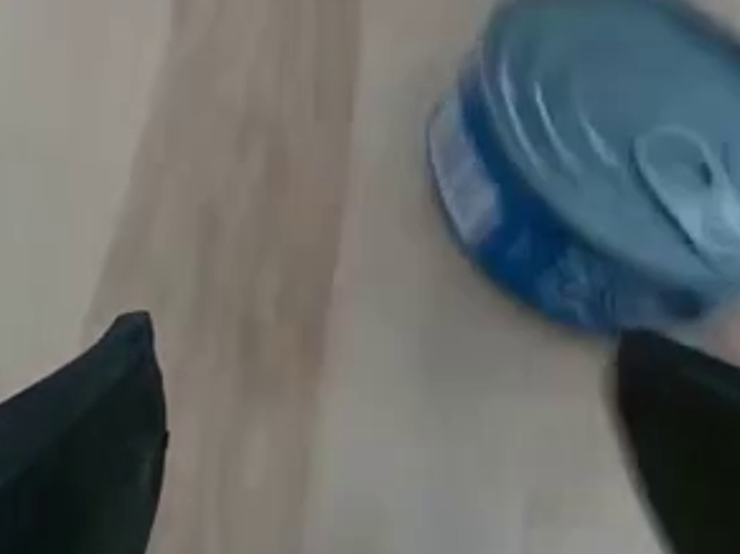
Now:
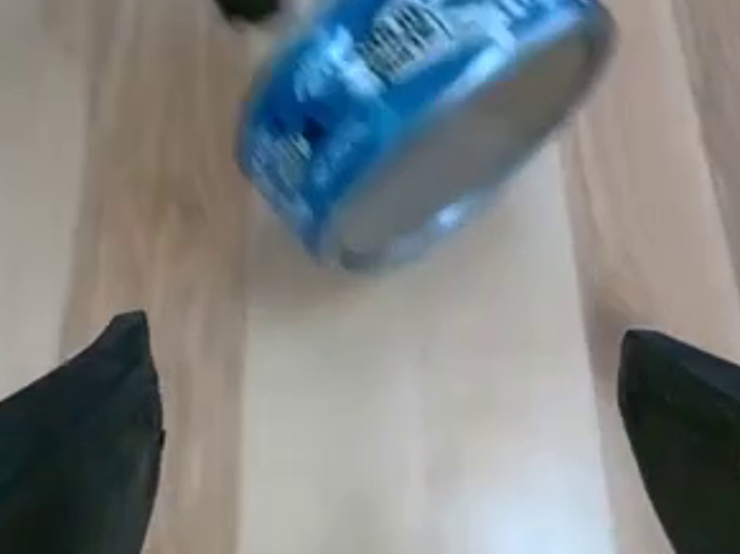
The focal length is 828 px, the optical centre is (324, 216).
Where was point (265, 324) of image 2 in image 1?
[354, 303]
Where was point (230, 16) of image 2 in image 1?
moved
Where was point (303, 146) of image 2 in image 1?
moved
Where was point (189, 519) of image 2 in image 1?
[245, 521]
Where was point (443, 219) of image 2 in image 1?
moved
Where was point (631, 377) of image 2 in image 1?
on the gripper
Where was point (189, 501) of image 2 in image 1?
[247, 498]
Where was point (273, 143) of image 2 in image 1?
moved
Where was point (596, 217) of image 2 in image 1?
hidden
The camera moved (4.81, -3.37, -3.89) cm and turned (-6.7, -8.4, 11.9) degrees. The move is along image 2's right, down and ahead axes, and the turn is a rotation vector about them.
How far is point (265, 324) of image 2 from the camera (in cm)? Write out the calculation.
Match in image 1: (354, 303)
Lens distortion: small
Without the rotation = (354, 303) rotated by (6.7, 8.4, -11.9) degrees = (483, 186)
Parallax in x = 483 − 265 = 218 px
Pixels from centre = 483 − 324 = 159 px
Depth = (focal length × move right − pixels from centre × move ahead) / parallax = (828 × 4.81 − 159 × (-3.89)) / 218 = (3982.68 − (-618.51)) / 218 = 4601.19 / 218 = 21.1 cm
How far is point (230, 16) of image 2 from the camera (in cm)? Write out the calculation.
Match in image 1: it moved, so can't triangulate
Estimated depth ≈ 21.2 cm
